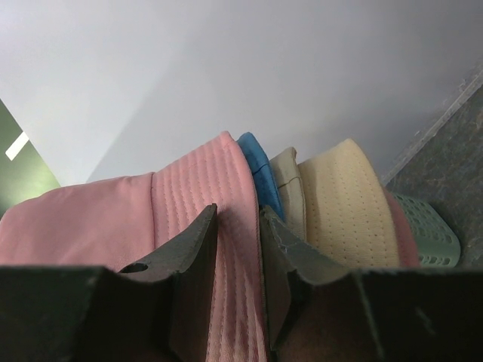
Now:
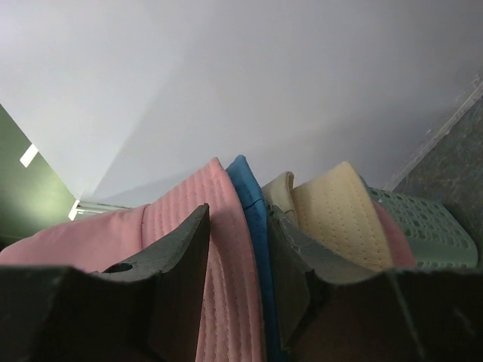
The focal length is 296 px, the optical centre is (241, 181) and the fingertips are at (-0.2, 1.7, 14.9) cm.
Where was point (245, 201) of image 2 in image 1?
[253, 167]
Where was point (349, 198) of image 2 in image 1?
[355, 175]
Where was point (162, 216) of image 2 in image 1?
[172, 181]
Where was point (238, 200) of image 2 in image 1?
[247, 168]
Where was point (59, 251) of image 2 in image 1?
[66, 213]
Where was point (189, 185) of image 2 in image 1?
[198, 154]
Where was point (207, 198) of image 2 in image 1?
[218, 166]
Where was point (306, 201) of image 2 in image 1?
[311, 177]
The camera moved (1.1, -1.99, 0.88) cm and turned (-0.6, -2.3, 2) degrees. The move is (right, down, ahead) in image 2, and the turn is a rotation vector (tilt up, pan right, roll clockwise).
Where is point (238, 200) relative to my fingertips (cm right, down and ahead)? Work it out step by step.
Same point in image 1: (247, 168)
Lens distortion: small
Corrected for the turn = (247, 168) rotated by (0.6, 2.3, -2) degrees = (258, 164)
Shift in y = 164 - 200 = -36 px
Pixels from centre = 164 - 181 = -17 px
Depth = (focal length * move down - pixels from centre * move ahead) / shift = (296 * (-1.99) - (-17) * 0.88) / (-36) = (-589.04 - (-14.96)) / (-36) = -574.08 / (-36) = 15.9 cm
Right of the camera = (x - centre x) * depth / focal length = (238 - 241) * 15.9 / 296 = -0.2 cm
Down from the camera = (y - centre y) * depth / focal length = (200 - 181) * 15.9 / 296 = 1.0 cm
From the fingertips = (right, down, depth) - fingertips = (-0.2, 1.0, 15.9) - (-0.2, 1.7, 14.9) = (0.0, -0.7, 1.0) cm
Would the fingertips close on that exact spot? maybe
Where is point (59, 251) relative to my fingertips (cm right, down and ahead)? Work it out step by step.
Same point in image 1: (66, 213)
Lens distortion: small
Corrected for the turn = (66, 213) rotated by (0.6, 2.3, -2) degrees = (83, 215)
Shift in y = 215 - 251 = -36 px
Pixels from centre = 215 - 181 = 34 px
Depth = (focal length * move down - pixels from centre * move ahead) / shift = (296 * (-1.99) - 34 * 0.88) / (-36) = (-589.04 - 29.92) / (-36) = -618.96 / (-36) = 17.2 cm
Right of the camera = (x - centre x) * depth / focal length = (59 - 241) * 17.2 / 296 = -10.6 cm
Down from the camera = (y - centre y) * depth / focal length = (251 - 181) * 17.2 / 296 = 4.1 cm
From the fingertips = (right, down, depth) - fingertips = (-10.6, 4.1, 17.2) - (-0.2, 1.7, 14.9) = (-10.4, 2.4, 2.3) cm
Would the fingertips close on that exact spot? no
